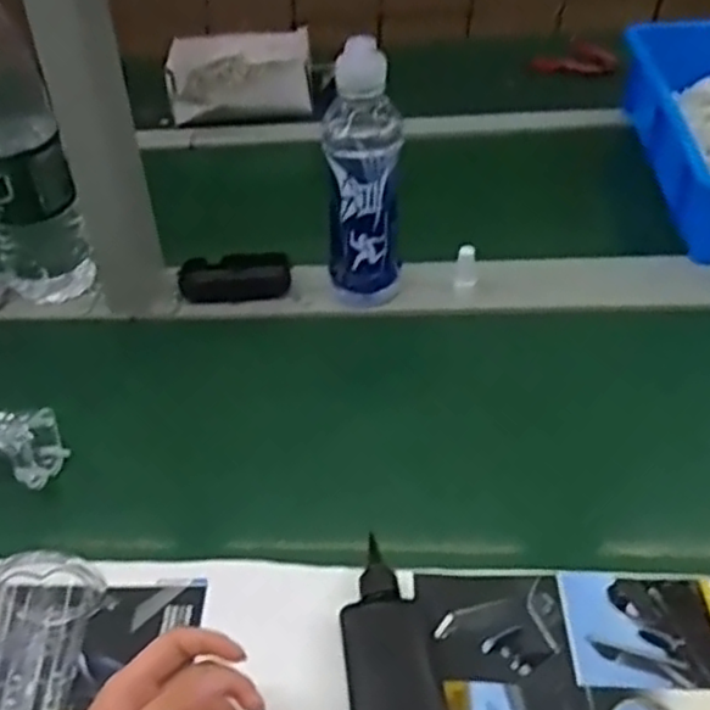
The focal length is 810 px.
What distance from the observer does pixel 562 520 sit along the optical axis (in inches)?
36.42

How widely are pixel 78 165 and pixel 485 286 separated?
0.40 meters

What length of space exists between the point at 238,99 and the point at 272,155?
11.4 centimetres

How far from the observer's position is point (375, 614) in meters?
0.50

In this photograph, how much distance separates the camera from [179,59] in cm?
118.0

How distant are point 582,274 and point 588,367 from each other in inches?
3.98

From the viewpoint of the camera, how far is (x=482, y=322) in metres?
0.84

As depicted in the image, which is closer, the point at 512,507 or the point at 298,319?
the point at 298,319

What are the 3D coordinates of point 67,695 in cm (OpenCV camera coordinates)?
(-16.9, 20.0, 45.2)

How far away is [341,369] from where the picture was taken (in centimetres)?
84.7

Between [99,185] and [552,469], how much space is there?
0.56m

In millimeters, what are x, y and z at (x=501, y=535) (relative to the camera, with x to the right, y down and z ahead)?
(165, 205, 928)

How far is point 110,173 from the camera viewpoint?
77.6 cm

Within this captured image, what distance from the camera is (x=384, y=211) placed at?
0.74m

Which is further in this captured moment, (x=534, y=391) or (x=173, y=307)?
(x=534, y=391)

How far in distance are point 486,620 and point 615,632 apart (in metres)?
0.08

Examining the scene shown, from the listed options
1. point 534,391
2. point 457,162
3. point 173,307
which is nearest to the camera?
point 173,307

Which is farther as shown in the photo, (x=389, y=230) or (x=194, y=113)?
(x=194, y=113)

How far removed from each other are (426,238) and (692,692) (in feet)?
3.01

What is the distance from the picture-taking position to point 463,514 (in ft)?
3.04

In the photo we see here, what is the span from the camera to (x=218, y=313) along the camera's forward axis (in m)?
0.81

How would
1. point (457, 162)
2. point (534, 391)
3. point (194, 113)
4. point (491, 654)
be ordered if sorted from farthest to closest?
point (457, 162) → point (194, 113) → point (534, 391) → point (491, 654)

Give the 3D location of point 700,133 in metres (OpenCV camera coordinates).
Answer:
(0.382, -0.244, 0.966)
